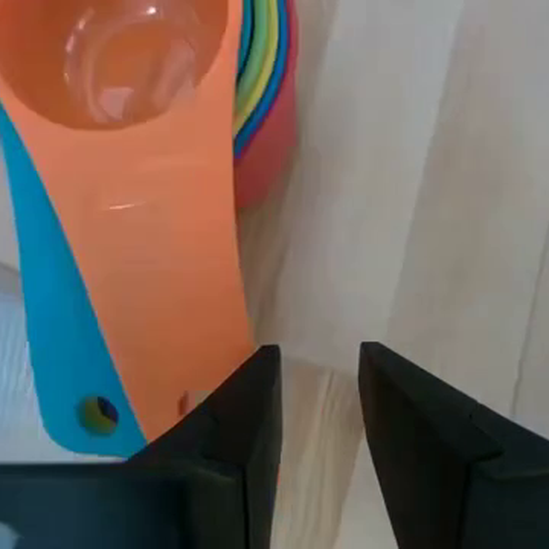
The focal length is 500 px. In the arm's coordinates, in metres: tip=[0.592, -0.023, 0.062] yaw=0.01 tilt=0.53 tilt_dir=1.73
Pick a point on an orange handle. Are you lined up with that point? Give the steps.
Orange handle: at (215, 359)
Spot straight below the gripper: (319, 365)
Gap right in the image ≈ -0.022 m
Gap up in the image ≈ 0.001 m
Image right, in the arm's axes = (cos(yaw), sin(yaw)) = (cos(0.01), sin(0.01)) = (1.000, 0.010)
Image up, in the arm's axes = (-sin(yaw), cos(yaw)) = (-0.010, 1.000)
Move = gap right × image right + gap up × image up = -0.022 × (1.000, 0.010) + 0.001 × (-0.010, 1.000) = (-0.022, 0.001) m
New position = tip + move = (0.592, -0.023) + (-0.022, 0.001) = (0.570, -0.022) m
Distance to move = √((-0.022)² + 0.001²) = 0.022 m
Lined up (within 0.02 m)? 0.022 ≥ 0.02, so no
